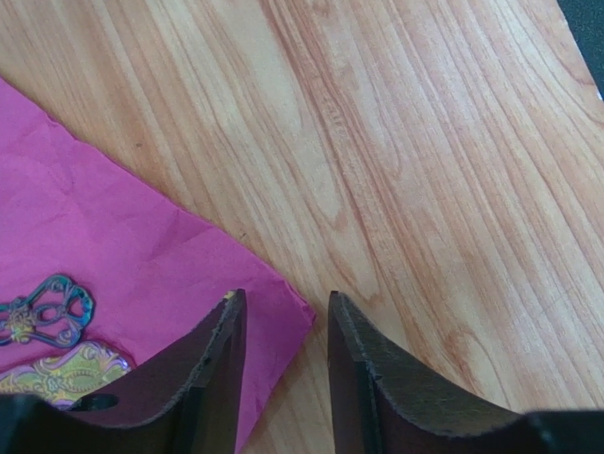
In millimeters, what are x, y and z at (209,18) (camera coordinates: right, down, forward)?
(-29, -64, 160)

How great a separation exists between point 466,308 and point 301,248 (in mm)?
50

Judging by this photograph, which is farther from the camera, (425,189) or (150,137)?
(150,137)

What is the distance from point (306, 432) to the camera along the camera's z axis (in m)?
0.159

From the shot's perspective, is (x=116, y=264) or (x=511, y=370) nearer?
(x=511, y=370)

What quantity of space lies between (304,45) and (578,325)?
0.108m

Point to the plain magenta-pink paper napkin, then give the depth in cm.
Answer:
[13,215], 18.5 cm

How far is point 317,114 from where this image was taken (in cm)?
15.2

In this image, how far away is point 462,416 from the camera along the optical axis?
68 mm

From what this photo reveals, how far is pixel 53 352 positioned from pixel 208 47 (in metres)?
0.120

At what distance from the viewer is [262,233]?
16.0 centimetres

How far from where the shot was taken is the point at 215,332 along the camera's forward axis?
0.110 metres

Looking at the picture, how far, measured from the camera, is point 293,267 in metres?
0.157

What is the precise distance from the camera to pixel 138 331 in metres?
0.172

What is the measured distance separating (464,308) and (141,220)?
10.3 centimetres

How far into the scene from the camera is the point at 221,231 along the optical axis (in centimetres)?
16.0

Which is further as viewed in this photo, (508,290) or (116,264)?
(116,264)

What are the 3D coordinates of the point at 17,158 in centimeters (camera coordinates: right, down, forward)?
(-10.2, -2.4, 18.2)
